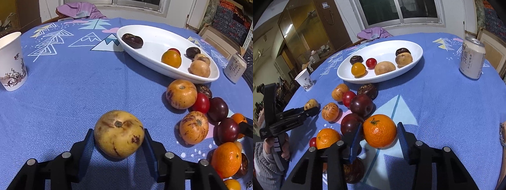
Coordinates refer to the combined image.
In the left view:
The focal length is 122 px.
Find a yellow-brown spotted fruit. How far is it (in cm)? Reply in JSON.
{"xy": [119, 133], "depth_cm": 9.2}
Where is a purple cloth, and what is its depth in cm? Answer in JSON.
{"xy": [80, 10], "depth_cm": 74.0}
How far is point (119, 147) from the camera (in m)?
0.090
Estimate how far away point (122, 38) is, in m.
0.236
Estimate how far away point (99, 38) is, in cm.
28.3
